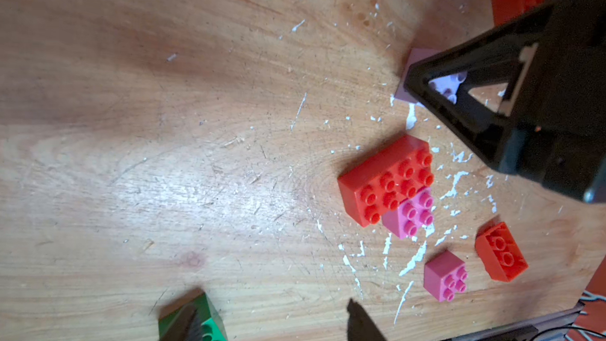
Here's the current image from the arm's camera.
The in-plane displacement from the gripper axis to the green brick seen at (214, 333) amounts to 3.3 cm left and 8.0 cm down.
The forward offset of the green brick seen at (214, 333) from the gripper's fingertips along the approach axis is 4.7 cm.
